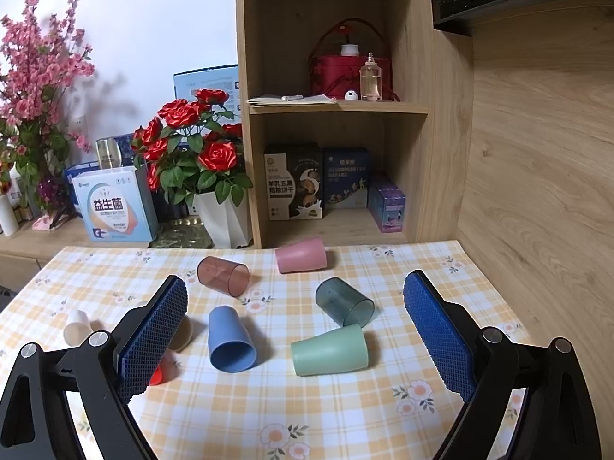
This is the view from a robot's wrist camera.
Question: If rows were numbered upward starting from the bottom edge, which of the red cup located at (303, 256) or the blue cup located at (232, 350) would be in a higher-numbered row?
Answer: the red cup

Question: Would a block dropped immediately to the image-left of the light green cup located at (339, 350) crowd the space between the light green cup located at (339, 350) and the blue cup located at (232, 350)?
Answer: yes

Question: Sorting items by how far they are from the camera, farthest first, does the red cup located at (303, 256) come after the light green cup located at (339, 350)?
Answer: no

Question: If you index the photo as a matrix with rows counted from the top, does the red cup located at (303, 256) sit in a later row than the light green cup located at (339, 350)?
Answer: no

